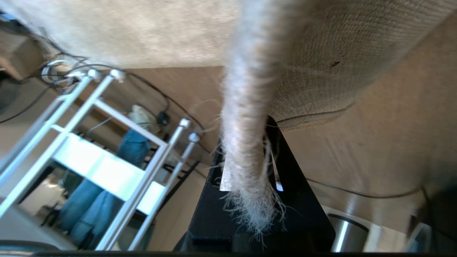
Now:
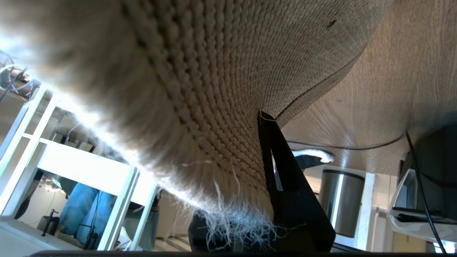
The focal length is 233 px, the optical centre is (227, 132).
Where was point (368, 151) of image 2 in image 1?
[377, 200]
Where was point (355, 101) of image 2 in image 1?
[375, 147]
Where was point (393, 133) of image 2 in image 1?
[408, 186]
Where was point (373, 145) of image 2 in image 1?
[384, 194]
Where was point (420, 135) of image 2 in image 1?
[435, 191]
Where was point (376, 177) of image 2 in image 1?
[382, 231]
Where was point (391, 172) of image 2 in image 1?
[399, 227]
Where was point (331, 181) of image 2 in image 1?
[335, 227]
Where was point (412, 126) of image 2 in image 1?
[428, 181]
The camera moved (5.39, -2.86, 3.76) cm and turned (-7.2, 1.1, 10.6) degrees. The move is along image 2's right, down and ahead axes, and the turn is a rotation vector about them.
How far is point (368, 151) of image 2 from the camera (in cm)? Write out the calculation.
Match in image 1: (377, 200)
Lens distortion: small
Without the rotation = (377, 200) rotated by (7.2, -1.1, -10.6) degrees = (375, 142)
Shift in y = 142 - 151 = -9 px, too small to triangulate
Estimated depth: about 81.6 cm
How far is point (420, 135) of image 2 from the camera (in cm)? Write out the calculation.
Match in image 1: (435, 191)
Lens distortion: too large to triangulate
Estimated depth: about 58.2 cm
